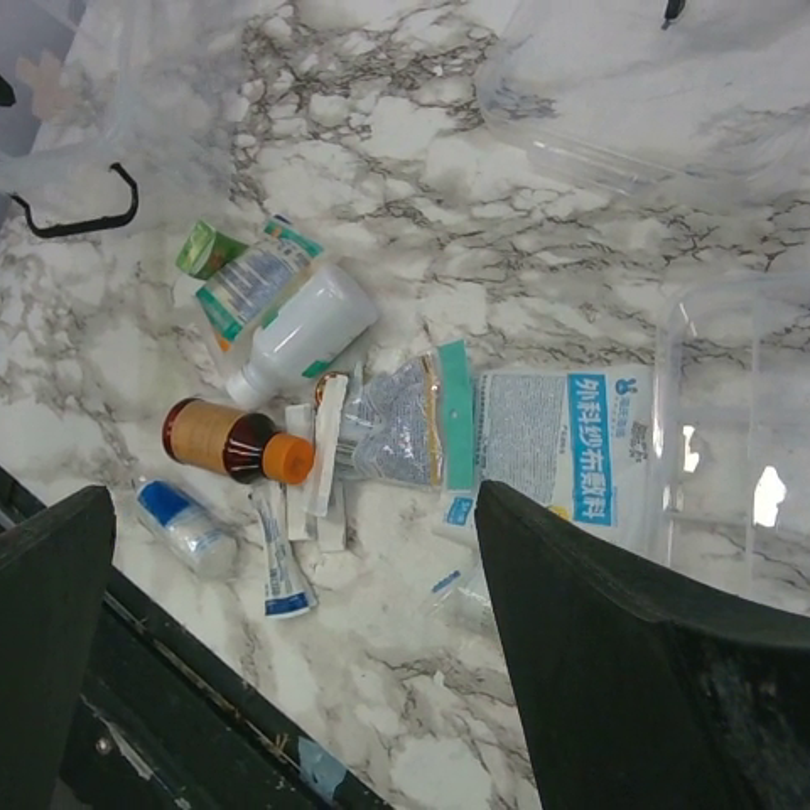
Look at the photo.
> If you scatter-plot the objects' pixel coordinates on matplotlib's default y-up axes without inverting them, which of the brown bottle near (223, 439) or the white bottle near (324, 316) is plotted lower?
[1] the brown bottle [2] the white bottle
[2] the white bottle
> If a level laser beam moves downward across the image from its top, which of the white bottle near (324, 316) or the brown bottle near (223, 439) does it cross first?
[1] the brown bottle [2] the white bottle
[2] the white bottle
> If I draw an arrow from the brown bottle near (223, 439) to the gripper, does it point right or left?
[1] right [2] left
[1] right
